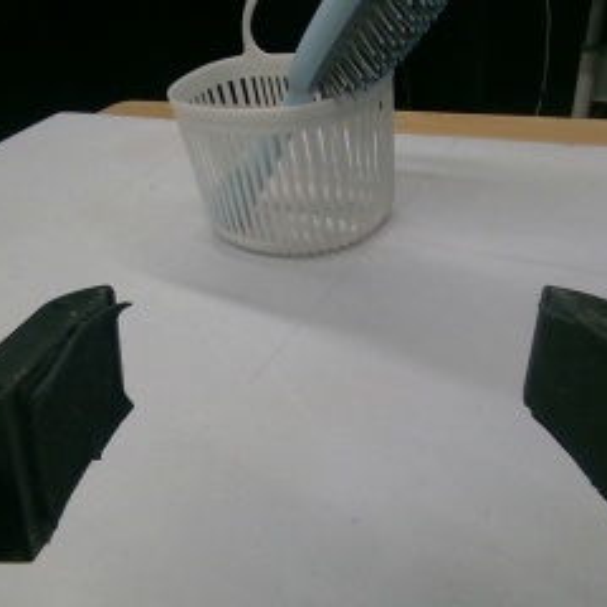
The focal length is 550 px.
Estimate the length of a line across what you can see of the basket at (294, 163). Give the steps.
Physical size ≈ 15.5 cm
Edges: (175, 83), (390, 207)
Size in pixels = √((390 - 175)² + (207 - 83)²) = 248 px
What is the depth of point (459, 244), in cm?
31.6
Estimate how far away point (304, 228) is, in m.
0.32
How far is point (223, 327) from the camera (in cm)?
29.3
